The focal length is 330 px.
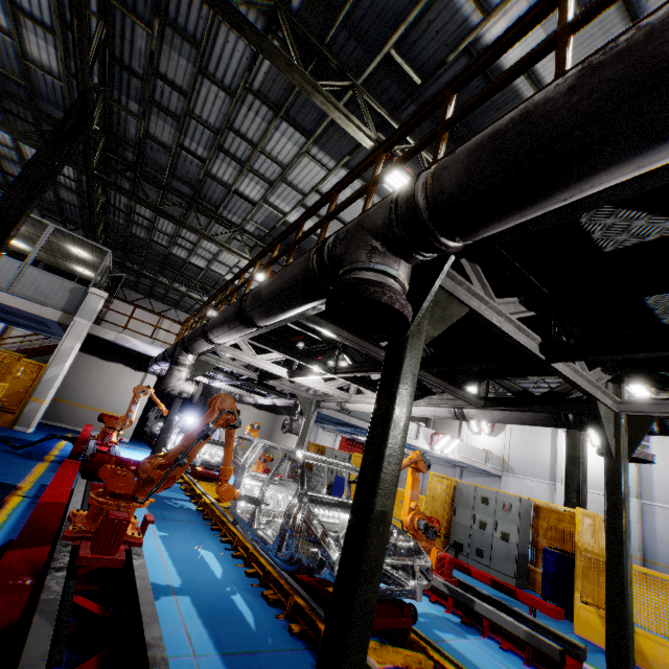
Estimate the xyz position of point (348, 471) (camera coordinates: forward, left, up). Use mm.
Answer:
(5746, -242, -2361)

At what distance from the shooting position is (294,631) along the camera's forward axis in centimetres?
371

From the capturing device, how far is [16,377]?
11.4 metres

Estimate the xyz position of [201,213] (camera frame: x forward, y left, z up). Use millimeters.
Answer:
(12938, 5155, 4670)

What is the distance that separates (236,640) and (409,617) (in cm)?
200

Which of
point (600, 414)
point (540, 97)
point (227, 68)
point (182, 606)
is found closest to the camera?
point (540, 97)

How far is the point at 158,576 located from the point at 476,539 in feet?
29.5

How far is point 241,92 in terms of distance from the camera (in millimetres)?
7840

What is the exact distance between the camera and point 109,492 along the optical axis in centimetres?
402

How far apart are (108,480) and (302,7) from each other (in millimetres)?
8189

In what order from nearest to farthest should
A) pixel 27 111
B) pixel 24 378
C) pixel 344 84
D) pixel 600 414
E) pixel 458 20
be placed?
pixel 600 414 → pixel 458 20 → pixel 344 84 → pixel 27 111 → pixel 24 378

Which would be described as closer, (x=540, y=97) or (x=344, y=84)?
(x=540, y=97)

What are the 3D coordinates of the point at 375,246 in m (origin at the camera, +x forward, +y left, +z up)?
(2.19, -0.27, 0.58)

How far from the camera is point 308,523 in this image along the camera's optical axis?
13.9ft

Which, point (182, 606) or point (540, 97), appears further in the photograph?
point (182, 606)

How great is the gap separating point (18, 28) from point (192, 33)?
4.67 metres

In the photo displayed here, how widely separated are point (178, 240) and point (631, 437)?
16.9 metres

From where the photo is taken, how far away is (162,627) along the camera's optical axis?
10.6 feet

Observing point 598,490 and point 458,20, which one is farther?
point 598,490

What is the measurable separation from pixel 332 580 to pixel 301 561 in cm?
46

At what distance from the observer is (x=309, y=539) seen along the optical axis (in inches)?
167

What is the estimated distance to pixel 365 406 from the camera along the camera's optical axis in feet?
29.5

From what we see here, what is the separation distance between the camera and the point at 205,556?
5168mm
